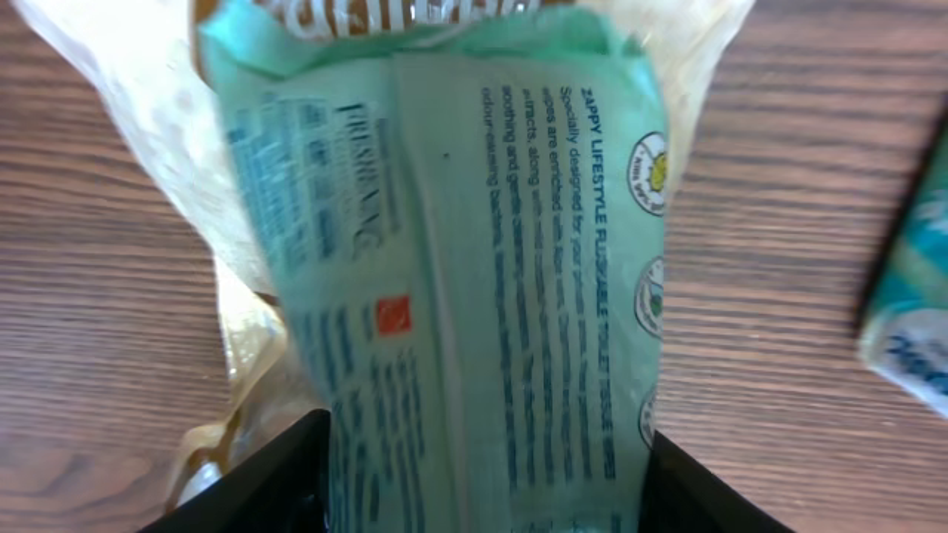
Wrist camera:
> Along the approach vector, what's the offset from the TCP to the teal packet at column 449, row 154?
0.3 in
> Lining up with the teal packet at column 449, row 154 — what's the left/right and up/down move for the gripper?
0.1 in left / 2.1 in up
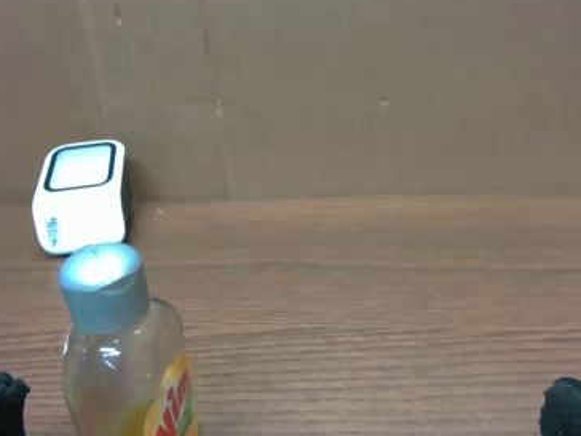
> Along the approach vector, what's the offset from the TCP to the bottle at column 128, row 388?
3.3 in
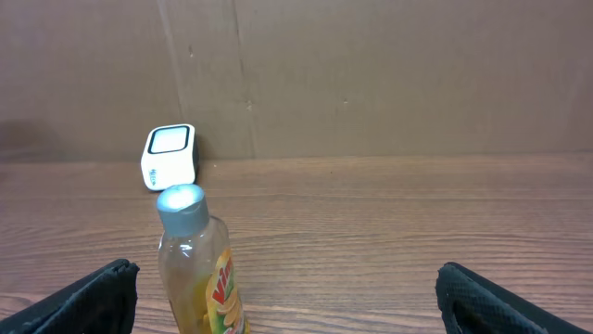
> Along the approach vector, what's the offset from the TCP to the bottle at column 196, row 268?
3.3 in
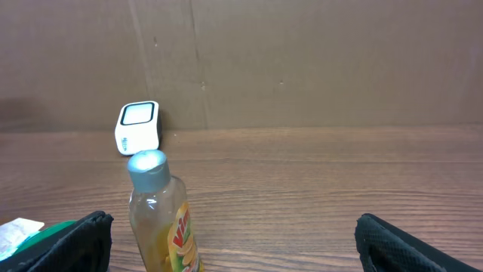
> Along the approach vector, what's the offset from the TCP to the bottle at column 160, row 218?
3.3 in
